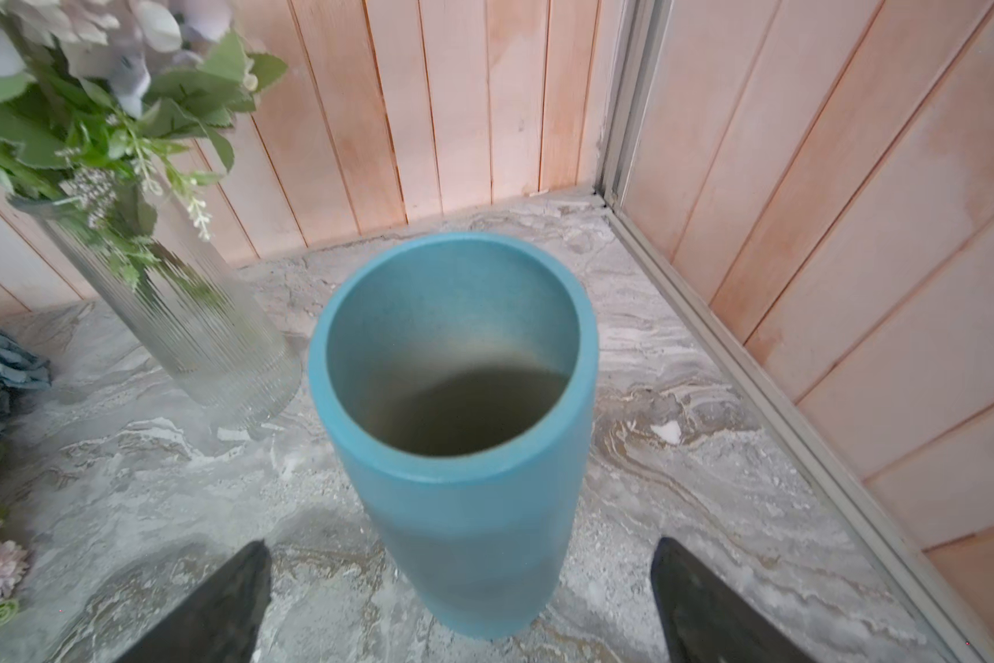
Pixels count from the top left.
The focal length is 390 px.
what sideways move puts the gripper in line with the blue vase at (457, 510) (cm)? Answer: Right: 0.1cm
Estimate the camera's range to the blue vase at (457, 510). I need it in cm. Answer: 8.3cm
